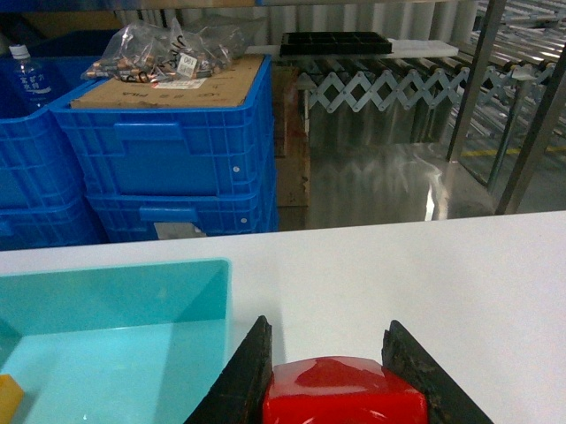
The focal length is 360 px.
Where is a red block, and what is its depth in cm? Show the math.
Pixel: (345, 390)
Endpoints: (269, 389), (416, 389)
Apparent size = 416 - 269 = 147 px
True size ≈ 2.9 cm
Distance = focal length * true size / apparent size = 360 * 2.9 / 147 = 7.1 cm
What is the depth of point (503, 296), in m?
0.49
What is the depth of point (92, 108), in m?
0.57
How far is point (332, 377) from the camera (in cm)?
7.5
